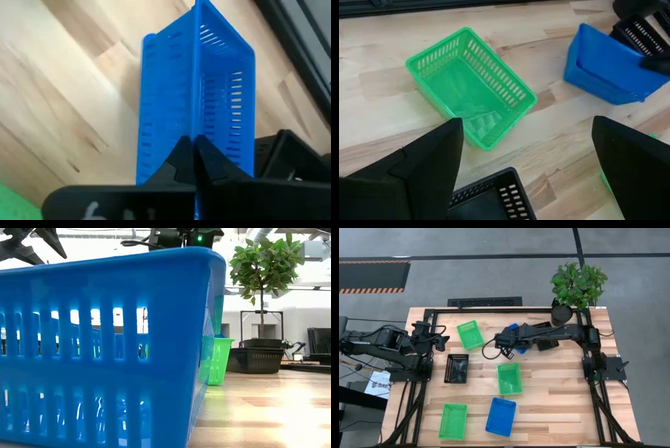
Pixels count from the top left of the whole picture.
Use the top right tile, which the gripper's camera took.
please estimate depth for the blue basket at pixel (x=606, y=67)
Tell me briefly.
Close to 42.3 cm.
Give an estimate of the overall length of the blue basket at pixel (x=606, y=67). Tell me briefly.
Looks like 16.3 cm.
